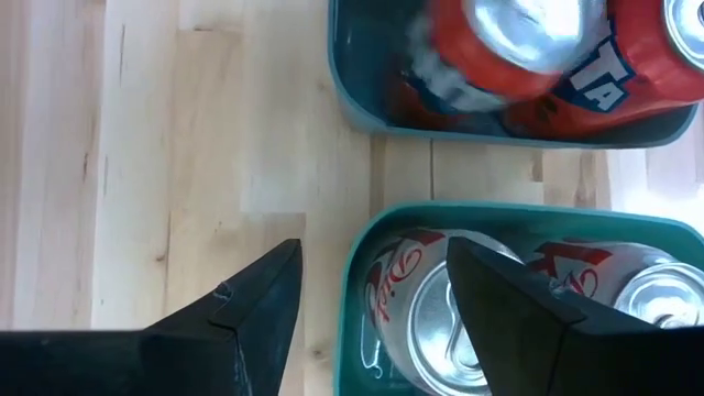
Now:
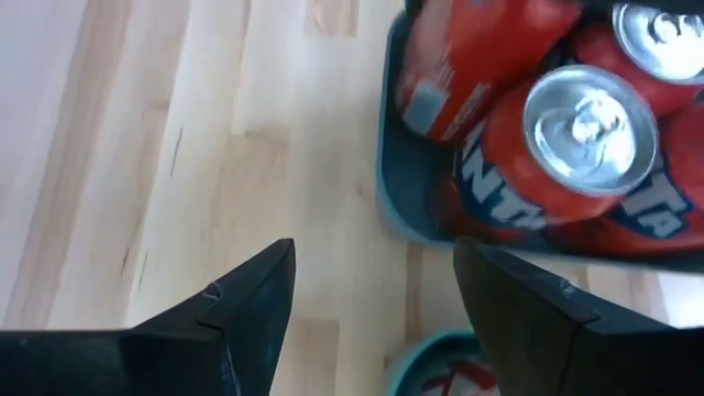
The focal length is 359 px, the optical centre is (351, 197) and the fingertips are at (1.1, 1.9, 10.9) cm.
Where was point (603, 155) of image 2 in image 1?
[545, 25]
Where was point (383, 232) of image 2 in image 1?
[344, 125]
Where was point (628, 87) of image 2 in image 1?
out of view
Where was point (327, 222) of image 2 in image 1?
[288, 120]
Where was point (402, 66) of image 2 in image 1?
out of view
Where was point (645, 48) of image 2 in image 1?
out of view
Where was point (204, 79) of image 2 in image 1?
out of view
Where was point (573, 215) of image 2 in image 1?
[519, 94]
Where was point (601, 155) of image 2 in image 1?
[543, 26]
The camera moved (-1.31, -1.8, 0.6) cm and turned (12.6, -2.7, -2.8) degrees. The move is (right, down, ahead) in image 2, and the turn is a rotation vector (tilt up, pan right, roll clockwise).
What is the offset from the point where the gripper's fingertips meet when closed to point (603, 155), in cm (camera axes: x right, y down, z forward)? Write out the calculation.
Match in image 1: (545, 25)
Lens distortion: small
Without the rotation = (545, 25) rotated by (-12.6, 2.7, 2.8) degrees = (558, 120)
Shift in x = 558 - 603 = -45 px
Pixels from centre = 558 - 351 = 207 px
Depth = (focal length * move right - pixels from centre * move ahead) / shift = (359 * (-1.31) - 207 * 0.6) / (-45) = (-470.29 - 124.2) / (-45) = -594.49 / (-45) = 13.2 cm
Right of the camera = (x - centre x) * depth / focal length = (603 - 351) * 13.2 / 359 = 9.3 cm
Down from the camera = (y - centre y) * depth / focal length = (155 - 197) * 13.2 / 359 = -1.5 cm
From the fingertips = (right, down, depth) - fingertips = (9.3, -1.5, 13.2) - (1.1, 1.9, 10.9) = (8.2, -3.4, 2.3) cm
Is that point where the fingertips would close? no
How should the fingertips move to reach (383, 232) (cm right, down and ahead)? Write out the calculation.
Match in image 1: (344, 125)
Lens distortion: small
Without the rotation = (344, 125) rotated by (-12.6, 2.7, 2.8) degrees = (363, 205)
Shift in y = 205 - 232 = -27 px
Pixels from centre = 205 - 197 = 8 px
Depth = (focal length * move down - pixels from centre * move ahead) / shift = (359 * (-1.8) - 8 * 0.6) / (-27) = (-646.2 - 4.8) / (-27) = -651 / (-27) = 24.1 cm
Right of the camera = (x - centre x) * depth / focal length = (383 - 351) * 24.1 / 359 = 2.1 cm
Down from the camera = (y - centre y) * depth / focal length = (232 - 197) * 24.1 / 359 = 2.3 cm
From the fingertips = (right, down, depth) - fingertips = (2.1, 2.3, 24.1) - (1.1, 1.9, 10.9) = (1.0, 0.4, 13.2) cm
Is that point where the fingertips would close? no
